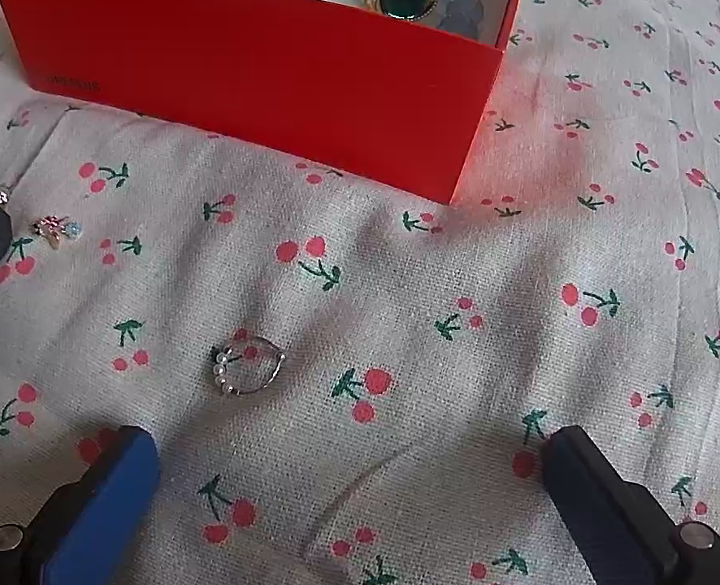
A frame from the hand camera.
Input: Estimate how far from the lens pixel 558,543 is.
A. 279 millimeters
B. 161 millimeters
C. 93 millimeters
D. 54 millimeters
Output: C
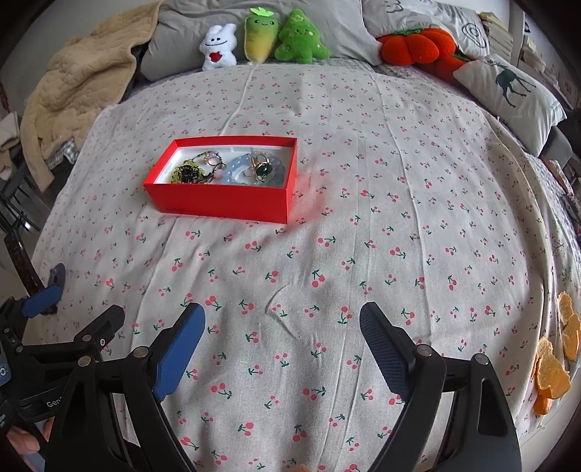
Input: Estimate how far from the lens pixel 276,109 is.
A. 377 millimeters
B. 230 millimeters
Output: A
